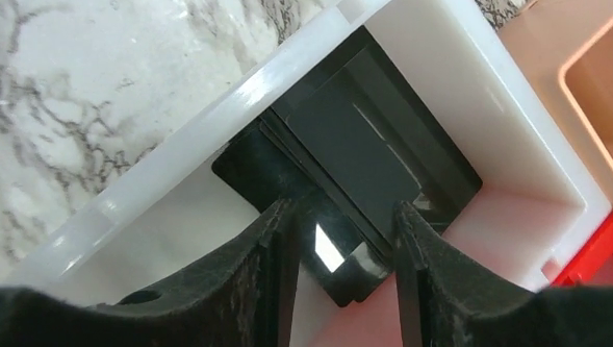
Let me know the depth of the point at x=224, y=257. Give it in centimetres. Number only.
10
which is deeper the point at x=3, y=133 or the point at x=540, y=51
point at x=3, y=133
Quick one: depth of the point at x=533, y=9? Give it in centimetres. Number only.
21
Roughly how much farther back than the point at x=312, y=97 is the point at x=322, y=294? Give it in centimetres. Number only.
3
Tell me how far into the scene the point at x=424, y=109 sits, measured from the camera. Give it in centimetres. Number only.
20
